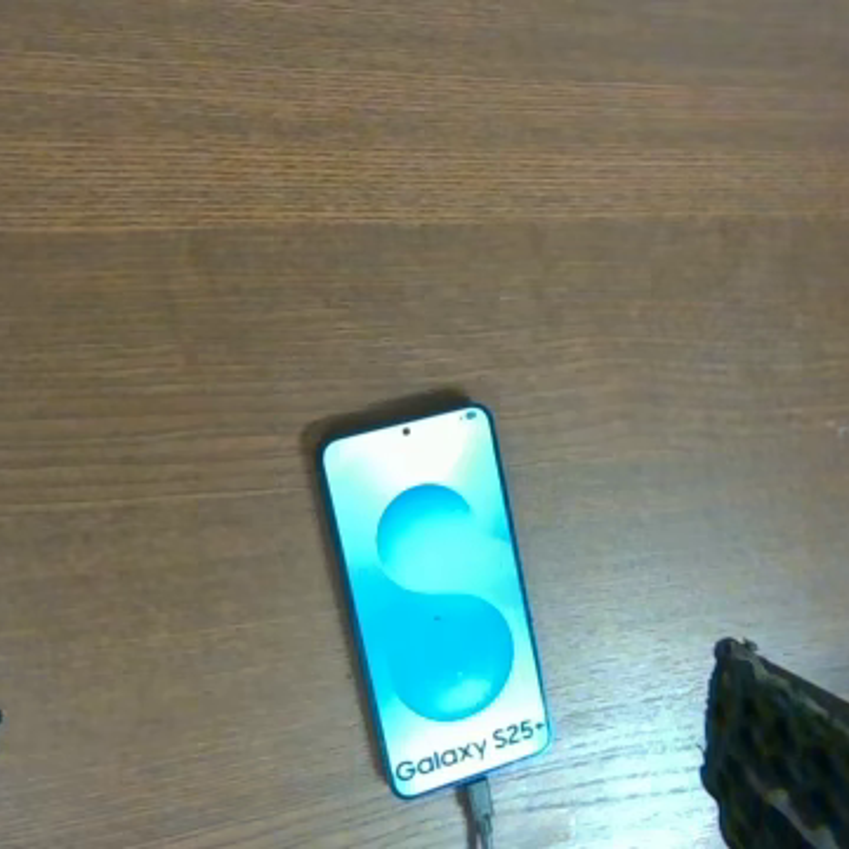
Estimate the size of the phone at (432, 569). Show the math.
Physical size ≈ 15.6 cm
Edge pixels: (400, 419), (477, 774)
Apparent size = √((477 − 400)² + (774 − 419)²) = 363 px
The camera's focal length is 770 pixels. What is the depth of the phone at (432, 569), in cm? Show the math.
Distance = focal length × physical size / apparent size = 770 × 15.6 / 363 = 33.1 cm
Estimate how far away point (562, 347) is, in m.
0.33
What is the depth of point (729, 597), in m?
0.36
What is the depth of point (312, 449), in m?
0.31
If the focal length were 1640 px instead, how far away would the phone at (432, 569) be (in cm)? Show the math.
Distance = focal length × physical size / apparent size = 1640 × 15.6 / 363 = 70.5 cm
